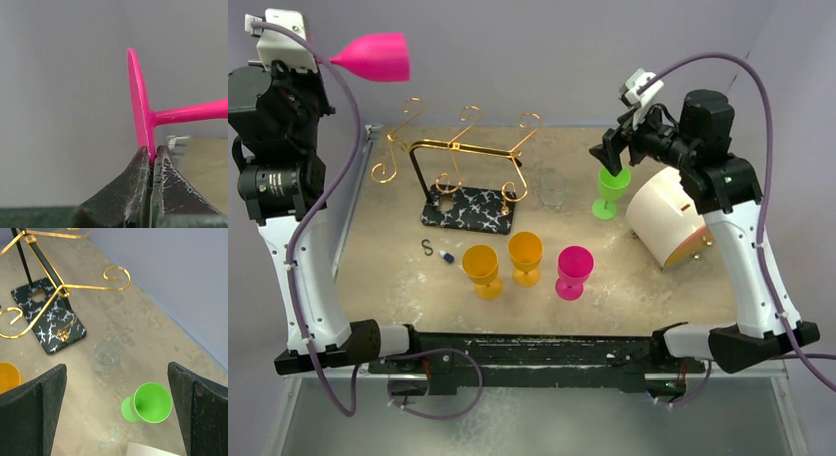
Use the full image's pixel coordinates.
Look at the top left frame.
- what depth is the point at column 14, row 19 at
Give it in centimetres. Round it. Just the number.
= 37
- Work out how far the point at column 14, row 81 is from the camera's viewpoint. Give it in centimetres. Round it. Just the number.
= 38
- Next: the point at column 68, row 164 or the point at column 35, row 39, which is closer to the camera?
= point at column 35, row 39
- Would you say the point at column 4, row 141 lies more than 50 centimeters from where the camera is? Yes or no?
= No.
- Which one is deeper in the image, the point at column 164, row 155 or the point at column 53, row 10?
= point at column 53, row 10
